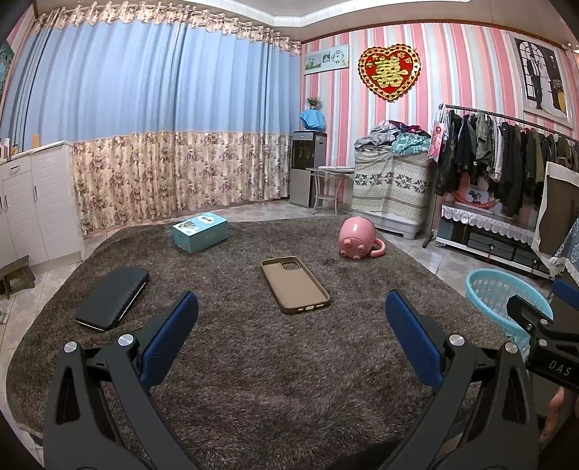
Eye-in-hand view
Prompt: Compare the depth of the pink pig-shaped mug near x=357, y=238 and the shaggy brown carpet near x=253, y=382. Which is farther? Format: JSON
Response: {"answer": "pink pig-shaped mug"}

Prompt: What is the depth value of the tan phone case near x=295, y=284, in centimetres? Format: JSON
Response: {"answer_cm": 36.4}

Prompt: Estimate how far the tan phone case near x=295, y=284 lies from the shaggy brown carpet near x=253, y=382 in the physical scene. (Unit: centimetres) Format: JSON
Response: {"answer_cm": 19.1}

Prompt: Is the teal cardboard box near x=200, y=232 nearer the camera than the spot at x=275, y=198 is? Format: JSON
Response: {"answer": true}

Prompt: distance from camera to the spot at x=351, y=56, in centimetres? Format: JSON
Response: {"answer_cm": 225.2}

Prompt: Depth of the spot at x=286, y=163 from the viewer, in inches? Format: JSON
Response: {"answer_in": 123.1}

